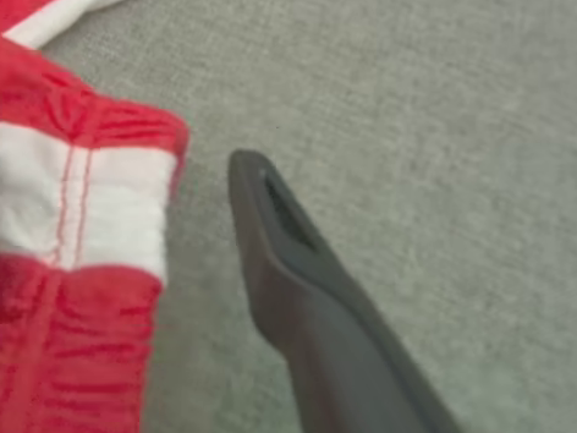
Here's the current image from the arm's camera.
**Question:** Quick sanity check: point <54, 245> more than 6 centimetres out from the camera?
**Answer:** yes

**Question:** Find the depth of point <38, 272>. Use centimetres.
**Answer:** 8.9 centimetres

**Question:** What's the camera depth reading for point <379, 340>? Use centimetres.
**Answer:** 8.1 centimetres

**Question:** How far is point <171, 388> away from point <262, 225>? Use centimetres.
**Answer:** 3.3 centimetres

